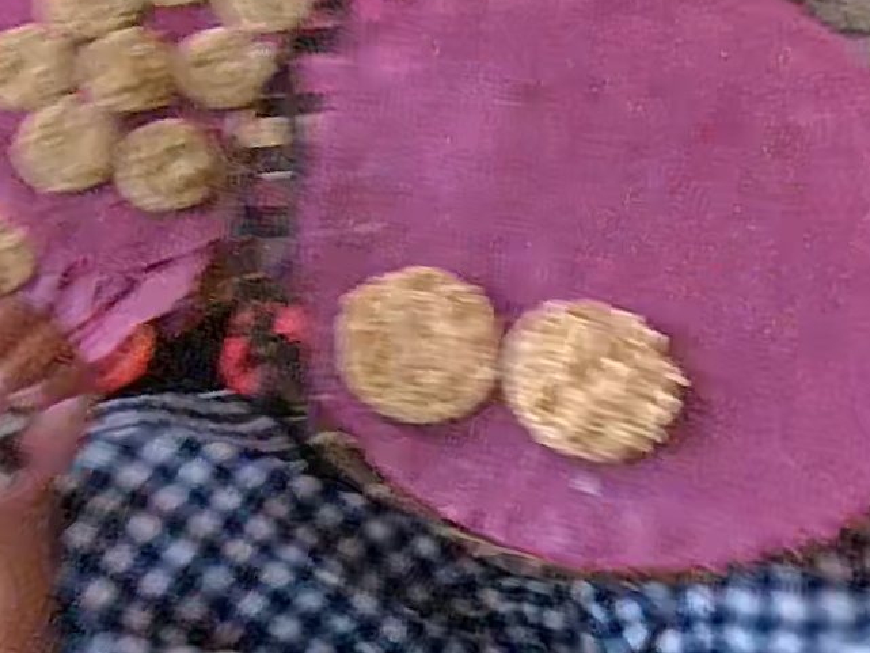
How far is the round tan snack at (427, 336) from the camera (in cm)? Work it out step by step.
Endpoints: (332, 343), (502, 343)
Physical size ≈ 8.3 cm
Size in pixels = 502 - 332 = 170 px
Focal length ≈ 790 px
Depth = focal length × physical size / size in pixels = 790 × 8.3 / 170 = 38.6 cm
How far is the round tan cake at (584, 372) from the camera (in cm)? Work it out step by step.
Endpoints: (501, 381), (689, 381)
Physical size ≈ 9.1 cm
Size in pixels = 689 - 501 = 188 px
Depth = focal length × physical size / size in pixels = 790 × 9.1 / 188 = 38.2 cm
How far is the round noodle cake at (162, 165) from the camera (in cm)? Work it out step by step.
Endpoints: (113, 167), (224, 166)
Physical size ≈ 9.2 cm
Size in pixels = √((224 - 113)² + (167 - 166)²) = 111 px
Depth = focal length × physical size / size in pixels = 790 × 9.2 / 111 = 65.5 cm
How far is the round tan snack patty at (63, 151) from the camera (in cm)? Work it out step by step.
Endpoints: (10, 144), (116, 144)
Physical size ≈ 8.6 cm
Size in pixels = 116 - 10 = 106 px
Depth = focal length × physical size / size in pixels = 790 × 8.6 / 106 = 64.1 cm
